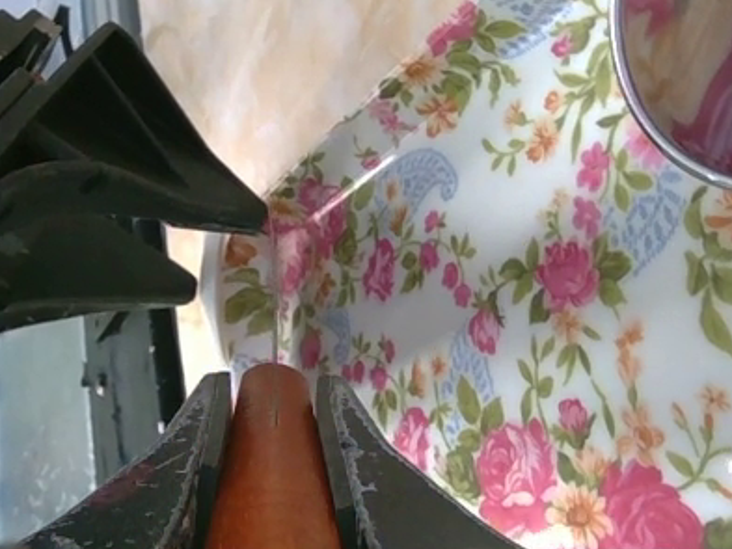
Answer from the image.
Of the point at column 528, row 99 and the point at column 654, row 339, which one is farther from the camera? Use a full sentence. Looking at the point at column 654, row 339 and the point at column 528, row 99, the one further back is the point at column 528, row 99.
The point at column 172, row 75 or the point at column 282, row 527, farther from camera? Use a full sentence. Given the point at column 172, row 75 and the point at column 282, row 527, the farther one from the lens is the point at column 172, row 75.
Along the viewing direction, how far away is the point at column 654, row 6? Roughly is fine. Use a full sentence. The point at column 654, row 6 is at a depth of 15 centimeters.
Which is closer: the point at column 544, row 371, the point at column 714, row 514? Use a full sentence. Measured from the camera, the closer of the point at column 544, row 371 and the point at column 714, row 514 is the point at column 714, row 514.
